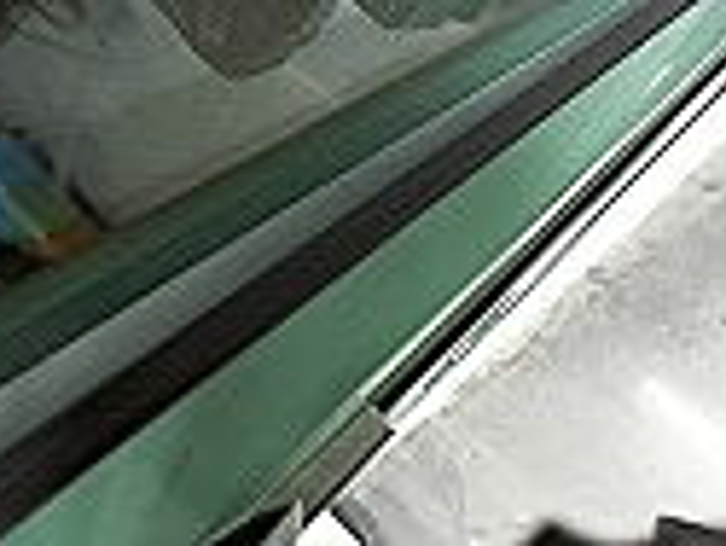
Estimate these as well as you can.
Find the distance between the point at <717, 351> and the point at <624, 275>. Answer in cm. Number only.
Answer:
20.5
Range to the point at <694, 333>? Answer in cm. Number only.
Answer:
91.3
Which one is more in the foreground, the point at <717, 351> or the point at <502, 403>?
Answer:
point at <717, 351>
